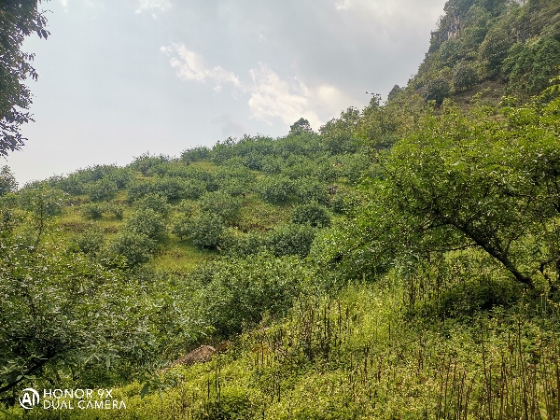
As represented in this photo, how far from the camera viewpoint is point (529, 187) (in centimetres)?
697

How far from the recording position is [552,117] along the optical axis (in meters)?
7.29

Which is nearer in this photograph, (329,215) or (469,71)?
(329,215)

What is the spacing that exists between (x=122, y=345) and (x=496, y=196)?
821 centimetres

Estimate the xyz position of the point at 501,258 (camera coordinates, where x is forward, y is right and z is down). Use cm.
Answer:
(785, 525, 114)

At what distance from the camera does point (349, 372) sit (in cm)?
648

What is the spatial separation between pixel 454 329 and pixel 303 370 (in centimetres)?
343

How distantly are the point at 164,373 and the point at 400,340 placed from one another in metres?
5.37

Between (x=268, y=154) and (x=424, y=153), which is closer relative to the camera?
(x=424, y=153)

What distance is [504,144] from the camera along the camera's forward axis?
24.5 feet

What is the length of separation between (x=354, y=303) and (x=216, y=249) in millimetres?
28545

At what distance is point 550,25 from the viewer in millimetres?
53469

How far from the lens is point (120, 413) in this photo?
7113 millimetres

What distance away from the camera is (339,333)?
28.5ft

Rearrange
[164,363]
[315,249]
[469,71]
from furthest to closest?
[469,71] → [315,249] → [164,363]

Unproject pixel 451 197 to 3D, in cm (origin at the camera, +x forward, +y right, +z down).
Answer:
(805, 415, -31)

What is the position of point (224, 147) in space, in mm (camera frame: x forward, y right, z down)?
(78625, -13162, -14710)

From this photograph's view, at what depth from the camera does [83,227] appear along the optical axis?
132ft

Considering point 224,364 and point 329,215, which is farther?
point 329,215

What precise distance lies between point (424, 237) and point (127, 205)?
48.2 meters

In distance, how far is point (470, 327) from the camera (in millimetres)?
7336

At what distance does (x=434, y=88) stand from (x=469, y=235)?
219 ft

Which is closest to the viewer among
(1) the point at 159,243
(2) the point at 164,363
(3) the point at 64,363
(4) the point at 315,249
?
(3) the point at 64,363
